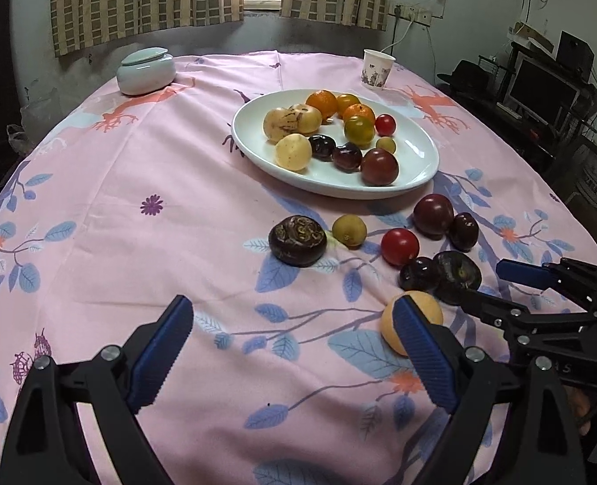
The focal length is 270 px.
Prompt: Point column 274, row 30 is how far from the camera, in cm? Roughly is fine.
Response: Around 93 cm.

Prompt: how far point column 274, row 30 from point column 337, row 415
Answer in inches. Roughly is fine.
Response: Close to 51 in.

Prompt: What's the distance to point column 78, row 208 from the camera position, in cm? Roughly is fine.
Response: Its depth is about 22 cm.

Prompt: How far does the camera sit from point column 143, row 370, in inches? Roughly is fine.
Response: Its depth is about 3 in.

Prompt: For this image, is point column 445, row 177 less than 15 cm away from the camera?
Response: No.

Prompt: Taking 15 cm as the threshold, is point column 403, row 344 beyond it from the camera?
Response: No.

